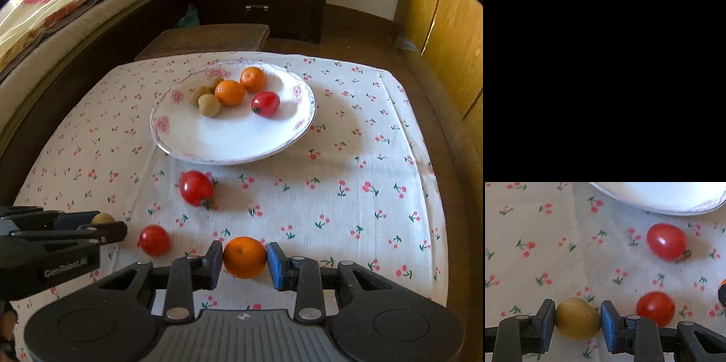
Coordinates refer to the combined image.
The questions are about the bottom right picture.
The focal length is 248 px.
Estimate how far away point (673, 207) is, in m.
0.229
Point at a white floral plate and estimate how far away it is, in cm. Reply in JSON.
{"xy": [663, 191], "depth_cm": 24.0}
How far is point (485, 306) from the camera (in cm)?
17.3
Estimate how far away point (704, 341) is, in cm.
8.2
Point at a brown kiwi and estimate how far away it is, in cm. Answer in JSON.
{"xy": [578, 318], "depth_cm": 14.1}
